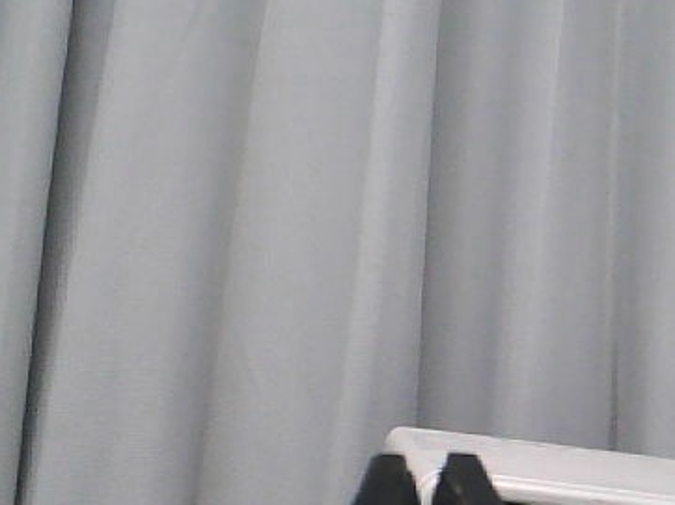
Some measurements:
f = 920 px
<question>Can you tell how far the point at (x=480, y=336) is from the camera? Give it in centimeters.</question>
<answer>67.3 centimeters.</answer>
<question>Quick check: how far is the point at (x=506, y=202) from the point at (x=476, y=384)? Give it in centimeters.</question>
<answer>14.0 centimeters.</answer>
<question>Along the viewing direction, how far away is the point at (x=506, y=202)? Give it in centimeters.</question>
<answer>68.8 centimeters.</answer>
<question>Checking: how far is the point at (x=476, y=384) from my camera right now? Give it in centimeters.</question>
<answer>66.8 centimeters.</answer>
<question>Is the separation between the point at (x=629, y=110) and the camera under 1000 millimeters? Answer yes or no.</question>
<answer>Yes.</answer>
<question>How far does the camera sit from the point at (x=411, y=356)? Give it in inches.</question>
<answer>25.3 inches.</answer>
